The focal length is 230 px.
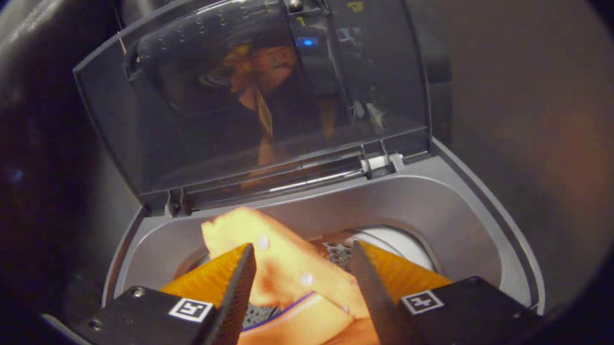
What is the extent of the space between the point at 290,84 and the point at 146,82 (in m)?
0.137

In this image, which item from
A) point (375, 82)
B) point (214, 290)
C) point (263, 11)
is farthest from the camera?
point (375, 82)

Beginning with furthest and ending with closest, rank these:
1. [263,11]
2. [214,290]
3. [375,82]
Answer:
[375,82], [263,11], [214,290]

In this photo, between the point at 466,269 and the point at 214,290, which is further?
the point at 466,269

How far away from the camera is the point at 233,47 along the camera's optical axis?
0.508ft

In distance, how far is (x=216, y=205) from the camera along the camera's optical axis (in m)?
0.242

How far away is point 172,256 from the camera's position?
0.761ft

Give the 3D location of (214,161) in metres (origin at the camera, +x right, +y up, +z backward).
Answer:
(-0.093, 0.012, -0.220)

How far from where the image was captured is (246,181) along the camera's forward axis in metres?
0.231

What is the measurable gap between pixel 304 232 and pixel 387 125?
14.9cm

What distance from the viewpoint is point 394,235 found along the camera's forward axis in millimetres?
229

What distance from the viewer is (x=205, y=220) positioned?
8.70 inches

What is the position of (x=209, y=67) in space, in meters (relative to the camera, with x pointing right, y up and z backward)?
(-0.082, 0.099, -0.164)

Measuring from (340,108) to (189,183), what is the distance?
0.592 ft

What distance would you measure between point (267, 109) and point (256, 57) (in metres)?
0.053

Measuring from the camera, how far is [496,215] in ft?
0.388

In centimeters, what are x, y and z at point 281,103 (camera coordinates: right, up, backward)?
(-2.2, 6.8, -19.2)

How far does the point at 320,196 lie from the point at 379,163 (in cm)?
6.5

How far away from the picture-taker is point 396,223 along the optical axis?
8.78 inches

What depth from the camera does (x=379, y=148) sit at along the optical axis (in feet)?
0.695

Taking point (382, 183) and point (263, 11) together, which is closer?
point (263, 11)

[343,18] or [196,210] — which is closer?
[343,18]

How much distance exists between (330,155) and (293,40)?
0.400 feet
